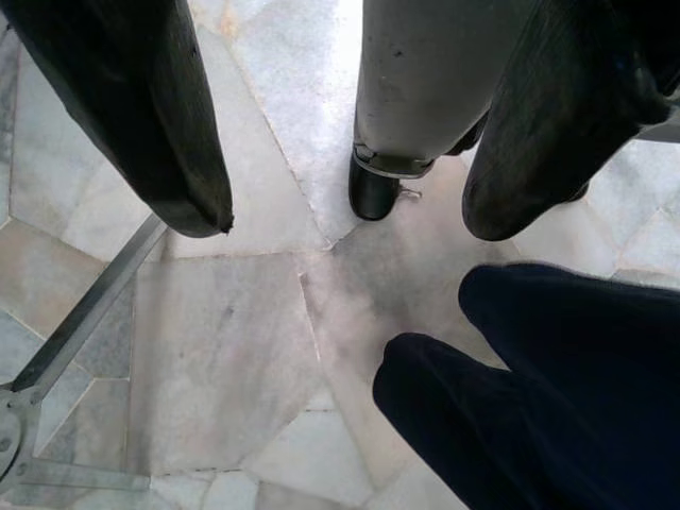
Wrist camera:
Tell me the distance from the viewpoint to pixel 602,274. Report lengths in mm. Pixel 602,274 sits about 602 mm away.
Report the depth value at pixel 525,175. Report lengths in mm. About 76 mm from the camera.
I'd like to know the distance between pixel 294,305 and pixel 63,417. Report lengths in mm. Around 374 mm, point to point.
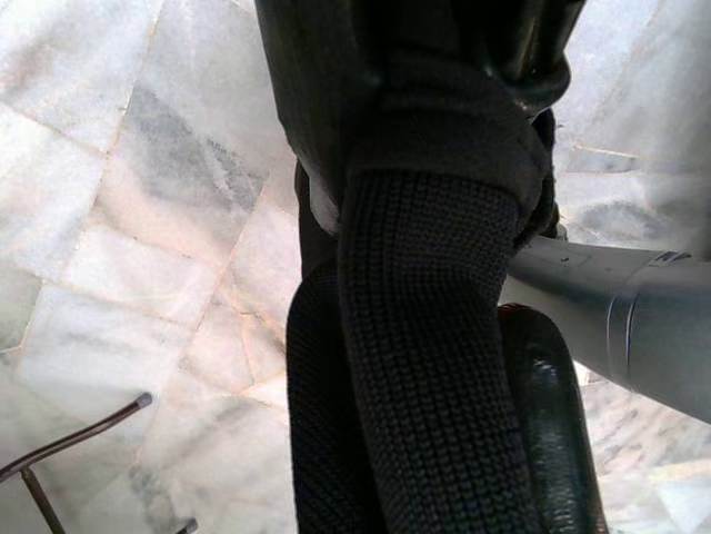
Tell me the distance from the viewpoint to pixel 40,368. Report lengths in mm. Pixel 40,368 sits about 858 mm away.
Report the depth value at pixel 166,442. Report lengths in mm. About 964 mm from the camera.
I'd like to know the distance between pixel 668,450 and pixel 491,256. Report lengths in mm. Around 1308 mm, point to point.
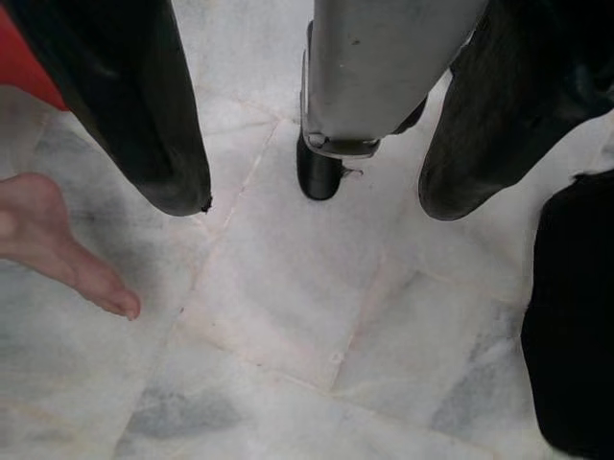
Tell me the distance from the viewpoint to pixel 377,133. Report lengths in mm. Pixel 377,133 sits about 270 mm away.
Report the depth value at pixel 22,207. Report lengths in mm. About 425 mm from the camera.
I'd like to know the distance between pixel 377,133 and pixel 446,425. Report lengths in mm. Around 572 mm, point to point.
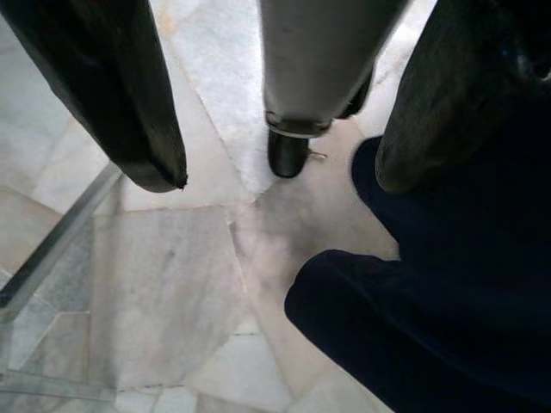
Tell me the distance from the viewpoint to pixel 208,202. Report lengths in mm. Pixel 208,202 sits about 600 mm away.
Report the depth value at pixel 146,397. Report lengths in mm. About 600 mm from the camera.
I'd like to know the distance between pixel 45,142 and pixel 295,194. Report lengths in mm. Around 444 mm, point to point.
